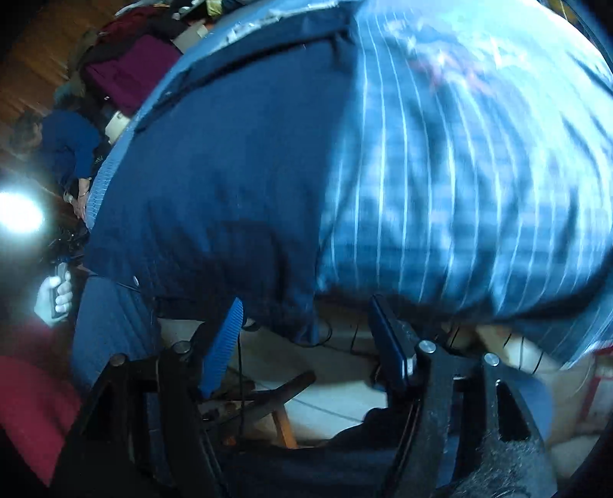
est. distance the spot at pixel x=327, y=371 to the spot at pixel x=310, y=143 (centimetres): 67.0
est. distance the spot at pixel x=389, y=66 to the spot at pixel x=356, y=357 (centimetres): 68.2
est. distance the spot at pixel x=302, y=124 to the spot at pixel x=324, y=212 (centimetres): 6.9
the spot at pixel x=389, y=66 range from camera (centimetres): 14.3
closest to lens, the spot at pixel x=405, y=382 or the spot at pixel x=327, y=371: spot at pixel x=405, y=382
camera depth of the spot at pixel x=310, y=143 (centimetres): 14.7
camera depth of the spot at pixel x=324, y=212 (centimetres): 13.9
